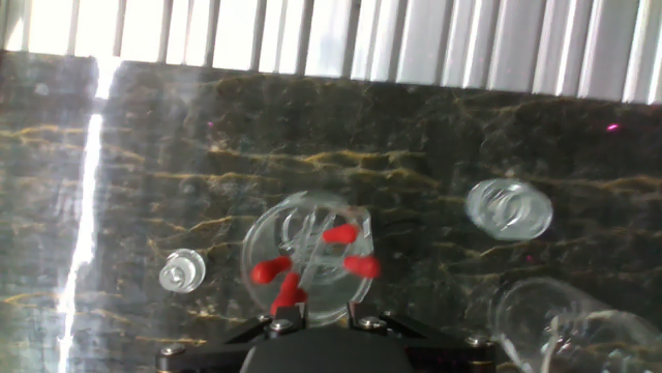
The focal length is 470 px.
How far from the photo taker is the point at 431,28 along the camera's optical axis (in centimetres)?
39.6

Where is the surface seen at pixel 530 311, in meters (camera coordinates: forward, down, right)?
(0.402, 0.110, 0.168)

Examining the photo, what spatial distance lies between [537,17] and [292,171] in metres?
0.244

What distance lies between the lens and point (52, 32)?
0.394 m

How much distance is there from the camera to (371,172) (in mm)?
398

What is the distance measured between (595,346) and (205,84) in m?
0.400

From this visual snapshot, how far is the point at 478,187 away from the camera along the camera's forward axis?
39.8cm

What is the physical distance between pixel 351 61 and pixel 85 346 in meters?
0.335

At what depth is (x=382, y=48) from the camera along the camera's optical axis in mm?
396

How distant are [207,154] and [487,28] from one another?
10.24 inches

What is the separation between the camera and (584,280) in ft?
1.313

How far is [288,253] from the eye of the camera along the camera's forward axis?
39.8 centimetres

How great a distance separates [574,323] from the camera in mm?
401

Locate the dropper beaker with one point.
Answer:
(319,267)

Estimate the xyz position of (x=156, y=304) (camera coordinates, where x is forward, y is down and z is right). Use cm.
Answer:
(40.4, 10.5, -15.3)
